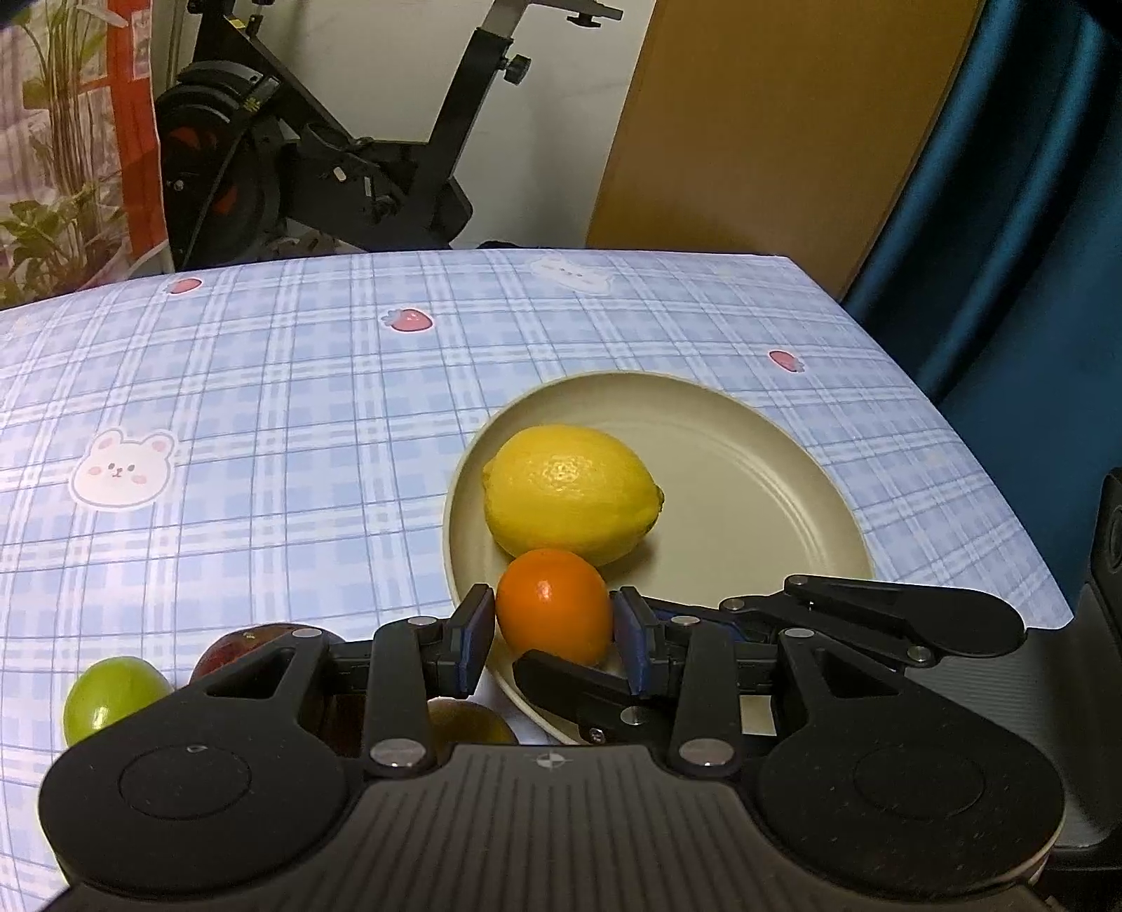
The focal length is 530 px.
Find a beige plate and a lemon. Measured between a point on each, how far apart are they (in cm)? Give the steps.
Beige plate: at (754, 514), depth ~ 25.7 cm
Lemon: at (559, 485), depth ~ 18.4 cm
Gap across the image ~ 10.0 cm
Depth gap = 25.7 - 18.4 = 7.3 cm
Total distance = sqrt(gap across the image**2 + depth gap**2) = sqrt(10.0**2 + 7.3**2) = 12.4 cm
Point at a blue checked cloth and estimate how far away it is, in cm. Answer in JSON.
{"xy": [294, 413], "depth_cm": 23.5}
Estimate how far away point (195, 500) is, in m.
0.192
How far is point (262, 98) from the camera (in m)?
0.646
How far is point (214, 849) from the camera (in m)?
0.036
